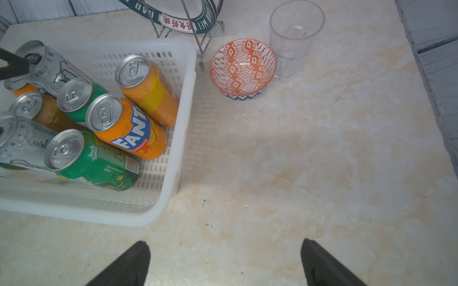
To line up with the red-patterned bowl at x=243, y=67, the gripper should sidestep right.
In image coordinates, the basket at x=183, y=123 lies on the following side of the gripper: left.
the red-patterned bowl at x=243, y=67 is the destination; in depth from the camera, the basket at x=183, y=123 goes farther
